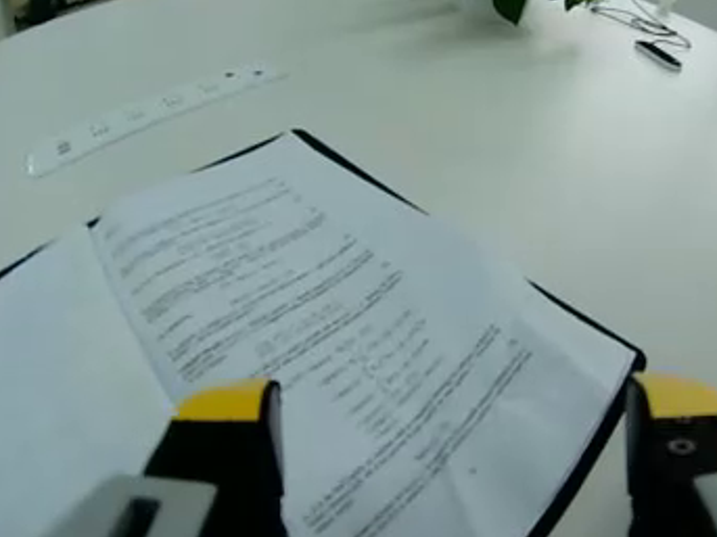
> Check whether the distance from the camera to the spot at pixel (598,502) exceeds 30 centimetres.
No
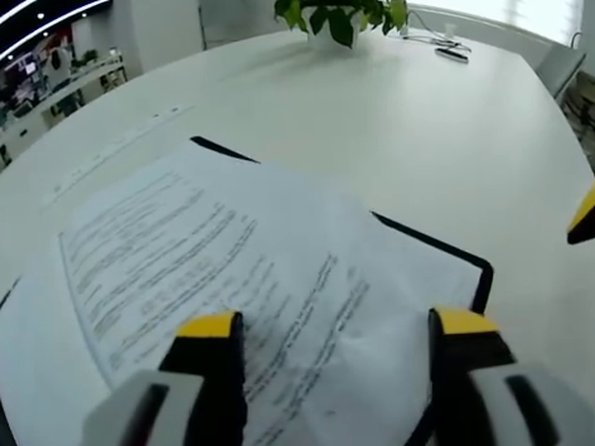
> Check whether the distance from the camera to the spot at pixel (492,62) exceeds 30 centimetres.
Yes
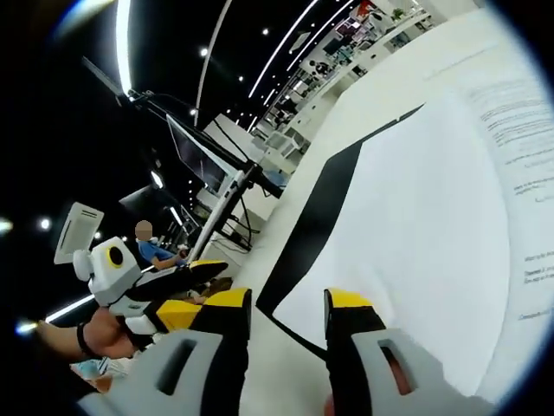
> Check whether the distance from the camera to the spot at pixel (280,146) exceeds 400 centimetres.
No
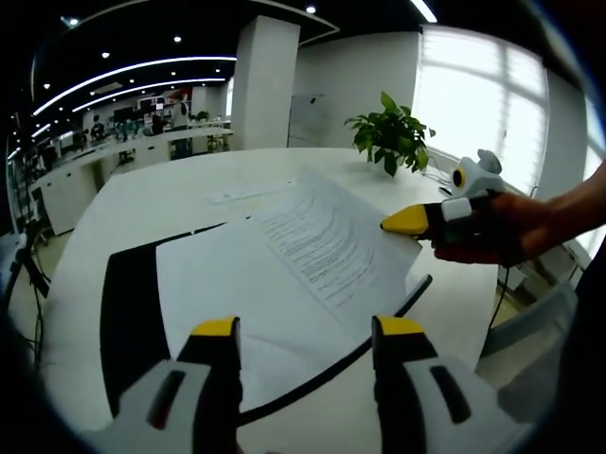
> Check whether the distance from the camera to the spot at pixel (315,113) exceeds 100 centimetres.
Yes
